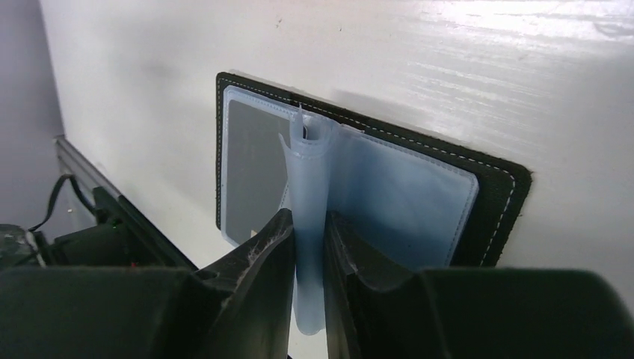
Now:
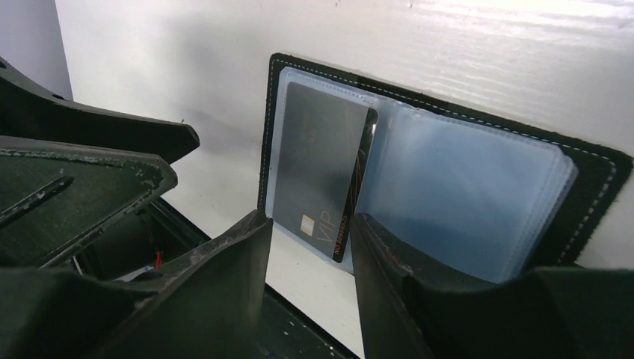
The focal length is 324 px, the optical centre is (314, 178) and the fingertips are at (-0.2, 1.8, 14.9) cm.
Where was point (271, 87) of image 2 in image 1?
[219, 105]
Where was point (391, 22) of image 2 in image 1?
[323, 44]
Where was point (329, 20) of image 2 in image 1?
[265, 39]
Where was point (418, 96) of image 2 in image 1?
[342, 112]
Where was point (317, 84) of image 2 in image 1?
[255, 102]
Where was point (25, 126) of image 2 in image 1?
out of view
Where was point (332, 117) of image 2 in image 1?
[268, 133]
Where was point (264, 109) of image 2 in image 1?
[215, 126]
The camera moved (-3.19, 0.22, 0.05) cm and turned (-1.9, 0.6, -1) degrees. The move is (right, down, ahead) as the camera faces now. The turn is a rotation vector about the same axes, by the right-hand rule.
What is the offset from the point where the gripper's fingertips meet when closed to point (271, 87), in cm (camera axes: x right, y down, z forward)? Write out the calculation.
In image 1: (219, 105)
Lens distortion: small
Without the rotation = (219, 105) rotated by (1.9, -0.6, 1) degrees = (216, 92)
Shift in x = 216 − 271 = -55 px
Pixels from centre = 216 − 314 = -98 px
Depth = (focal length × move right − pixels from centre × move ahead) ÷ shift = (324 × (-3.19) − (-98) × 0.05) ÷ (-55) = (-1033.56 − (-4.9)) ÷ (-55) = -1028.66 ÷ (-55) = 18.7 cm
Right of the camera = (x − centre x) × depth ÷ focal length = (271 − 314) × 18.7 ÷ 324 = -2.5 cm
Down from the camera = (y − centre y) × depth ÷ focal length = (87 − 178) × 18.7 ÷ 324 = -5.3 cm
Offset = (right, down, depth) − fingertips = (-2.5, -5.3, 18.7) − (-0.2, 1.8, 14.9) = (-2.3, -7.1, 3.8) cm
If I closed now, would that point be between the fingertips? no
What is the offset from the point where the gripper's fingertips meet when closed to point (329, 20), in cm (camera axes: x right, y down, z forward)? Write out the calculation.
In image 1: (265, 39)
Lens distortion: small
Without the rotation = (265, 39) rotated by (1.9, -0.6, 1) degrees = (263, 25)
Shift in x = 263 − 329 = -66 px
Pixels from centre = 263 − 314 = -51 px
Depth = (focal length × move right − pixels from centre × move ahead) ÷ shift = (324 × (-3.19) − (-51) × 0.05) ÷ (-66) = (-1033.56 − (-2.55)) ÷ (-66) = -1031.01 ÷ (-66) = 15.6 cm
Right of the camera = (x − centre x) × depth ÷ focal length = (329 − 314) × 15.6 ÷ 324 = 0.7 cm
Down from the camera = (y − centre y) × depth ÷ focal length = (20 − 178) × 15.6 ÷ 324 = -7.6 cm
Offset = (right, down, depth) − fingertips = (0.7, -7.6, 15.6) − (-0.2, 1.8, 14.9) = (0.9, -9.4, 0.7) cm
If I closed now, would that point be between the fingertips? no
